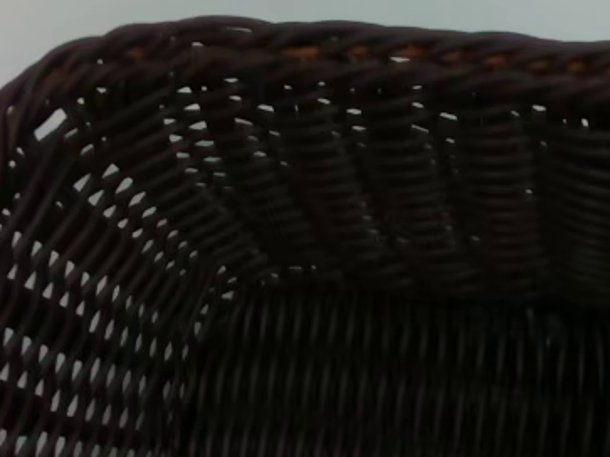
(1) depth of the basket at 343,372
(in metres)
Solution: 0.377
(2) From this vantage point, how far off is point 210,415 (metres)?
Solution: 0.385
(3) Could you estimate how far point 503,308 is from the camera (metres)?
Solution: 0.370
(4) For the log: distance between point 210,415 and the basket at 343,372 (metres)?
Solution: 0.053
(5) Can you tell me whether point 365,284 or point 15,5 is closer to the camera?
Solution: point 365,284
